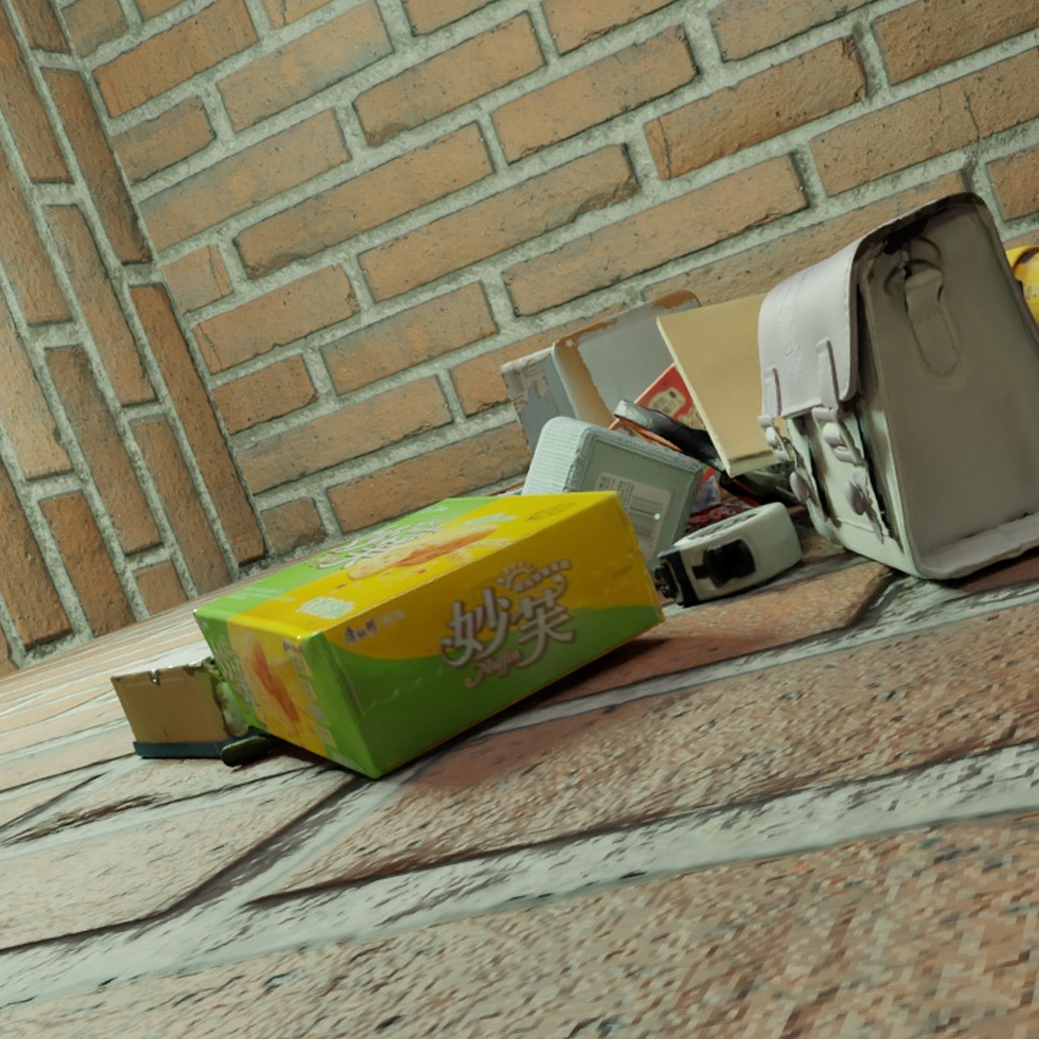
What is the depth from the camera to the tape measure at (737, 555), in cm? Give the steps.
Edge pixels: (657, 587), (797, 531)
True size across the line of sight ≈ 7.9 cm
Apparent size = sqrt((797 - 657)^2 + (587 - 531)^2) = 151 px
Focal length ≈ 1320 px
Distance = focal length * true size / apparent size = 1320 * 7.9 / 151 = 69.1 cm
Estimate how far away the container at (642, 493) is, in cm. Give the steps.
Edge pixels: (533, 454), (687, 520)
True size across the line of sight ≈ 10.4 cm
Apparent size = sqrt((687 - 533)^2 + (520 - 454)^2) = 168 px
Distance = focal length * true size / apparent size = 1320 * 10.4 / 168 = 81.7 cm
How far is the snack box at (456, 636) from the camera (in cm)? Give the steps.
Edge pixels: (241, 708), (634, 529)
True size across the line of sight ≈ 21.3 cm
Apparent size = sqrt((634 - 241)^2 + (708 - 529)^2) = 432 px
Distance = focal length * true size / apparent size = 1320 * 21.3 / 432 = 65.1 cm
